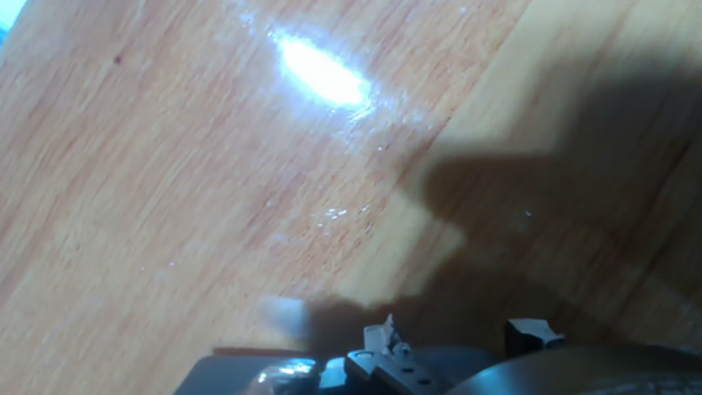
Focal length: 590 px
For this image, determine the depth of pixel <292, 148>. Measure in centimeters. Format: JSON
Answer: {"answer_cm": 24.0}
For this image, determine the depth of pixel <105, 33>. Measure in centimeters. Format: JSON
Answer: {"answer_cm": 23.6}
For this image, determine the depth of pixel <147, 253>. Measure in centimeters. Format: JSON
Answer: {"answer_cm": 24.7}
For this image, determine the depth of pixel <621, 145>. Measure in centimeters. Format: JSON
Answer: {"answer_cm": 23.7}
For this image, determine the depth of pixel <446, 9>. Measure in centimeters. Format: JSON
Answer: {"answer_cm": 23.2}
